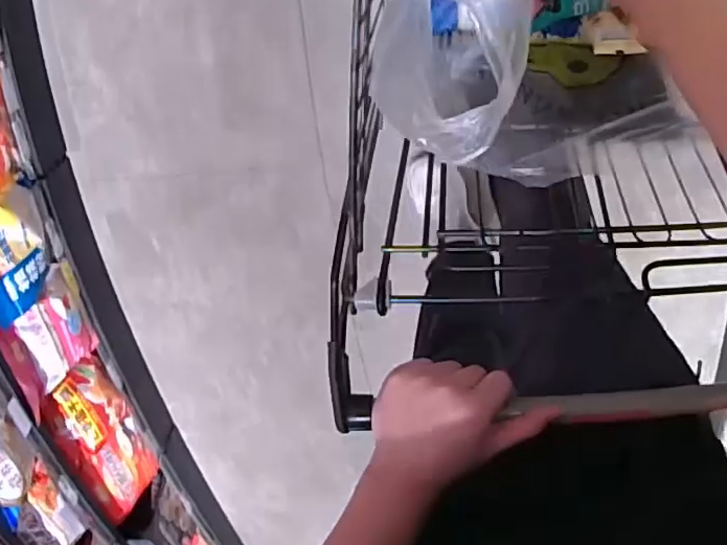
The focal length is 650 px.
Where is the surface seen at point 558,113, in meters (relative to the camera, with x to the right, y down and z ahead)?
(0.207, -0.170, 0.652)

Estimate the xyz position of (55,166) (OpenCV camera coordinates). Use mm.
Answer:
(-729, -213, 1363)

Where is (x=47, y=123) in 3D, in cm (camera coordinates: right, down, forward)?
(-75.7, -31.2, 135.2)

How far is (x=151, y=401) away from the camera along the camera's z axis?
1776mm

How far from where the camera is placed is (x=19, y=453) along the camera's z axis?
1.234 m

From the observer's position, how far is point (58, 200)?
1393mm

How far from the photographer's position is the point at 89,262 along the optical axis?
5.036ft

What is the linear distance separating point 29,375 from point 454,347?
100.8 centimetres

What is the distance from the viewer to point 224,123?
4.288ft

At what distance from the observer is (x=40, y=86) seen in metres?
1.304

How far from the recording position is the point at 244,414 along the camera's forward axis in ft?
6.008

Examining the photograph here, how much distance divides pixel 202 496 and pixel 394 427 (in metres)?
1.770

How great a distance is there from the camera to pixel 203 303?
63.49 inches

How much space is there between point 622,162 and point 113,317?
1.455 m

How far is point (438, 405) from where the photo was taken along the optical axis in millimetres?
468
